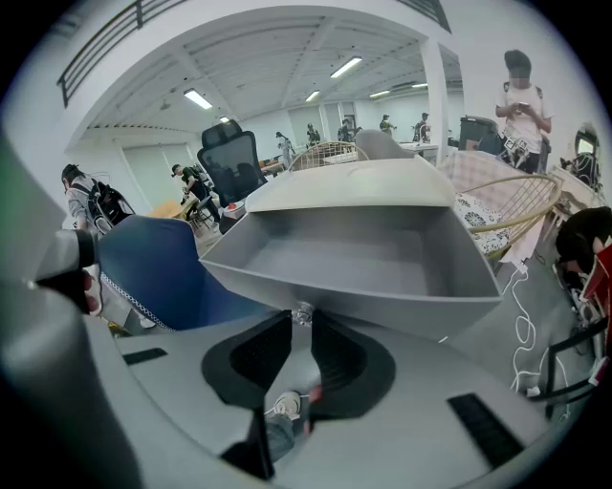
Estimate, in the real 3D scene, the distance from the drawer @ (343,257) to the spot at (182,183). 570.1 centimeters
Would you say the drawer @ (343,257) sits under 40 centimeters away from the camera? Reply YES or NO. YES
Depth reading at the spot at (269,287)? 10.9 centimeters
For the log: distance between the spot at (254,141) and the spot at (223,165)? 34.7 centimeters
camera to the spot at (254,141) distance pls 108.2 centimeters
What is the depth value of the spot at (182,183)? 366.7 centimeters
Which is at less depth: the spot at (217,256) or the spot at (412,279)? the spot at (412,279)
